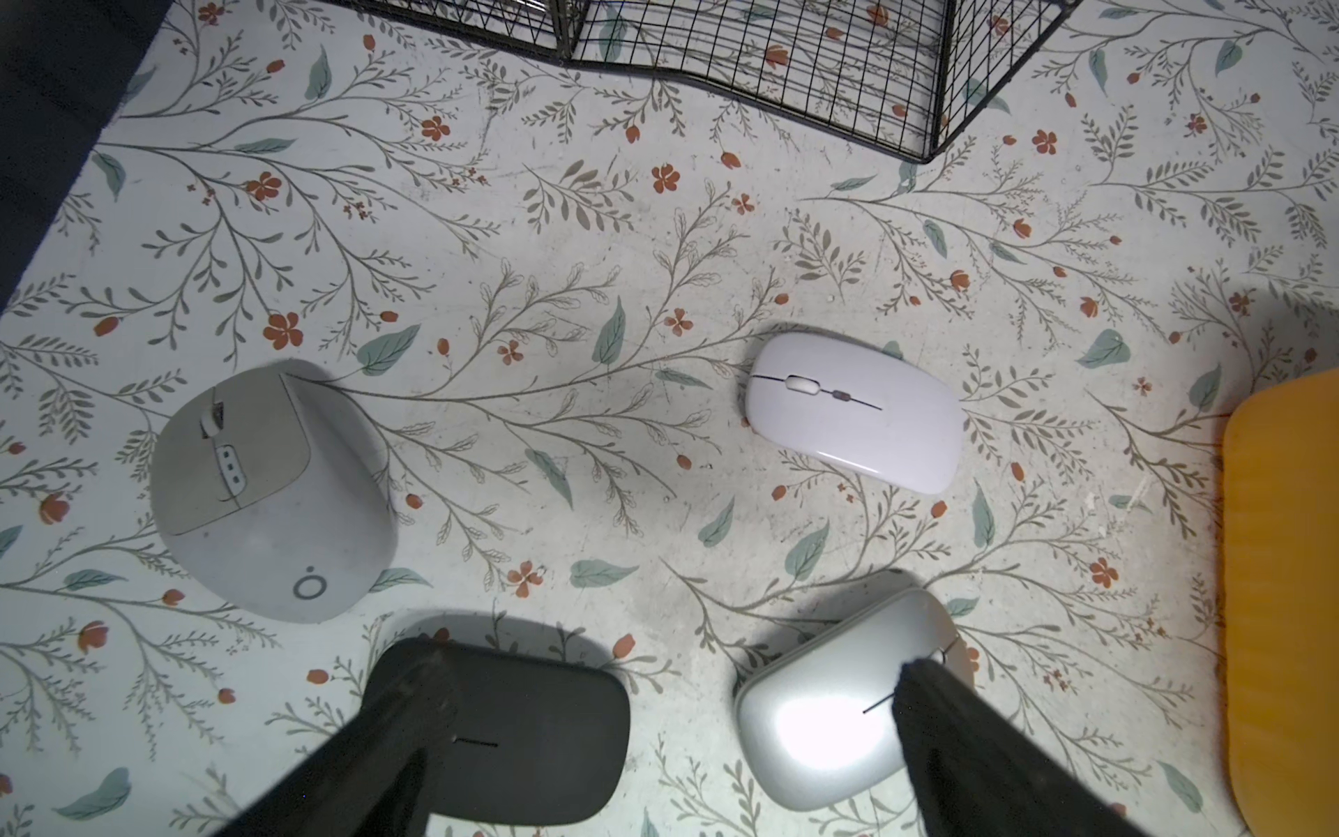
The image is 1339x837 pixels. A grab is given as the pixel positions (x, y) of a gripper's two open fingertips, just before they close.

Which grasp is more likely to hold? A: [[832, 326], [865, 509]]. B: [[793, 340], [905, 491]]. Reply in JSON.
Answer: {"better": "A", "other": "too_narrow"}

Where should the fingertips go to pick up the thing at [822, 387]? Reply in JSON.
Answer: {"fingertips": [[833, 495], [865, 340]]}

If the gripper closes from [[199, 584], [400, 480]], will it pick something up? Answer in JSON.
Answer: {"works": true}

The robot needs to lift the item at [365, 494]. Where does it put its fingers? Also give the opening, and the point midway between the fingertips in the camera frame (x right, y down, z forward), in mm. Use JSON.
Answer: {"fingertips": [[214, 604], [390, 448]], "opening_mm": 90, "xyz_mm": [-160, 44, 206]}

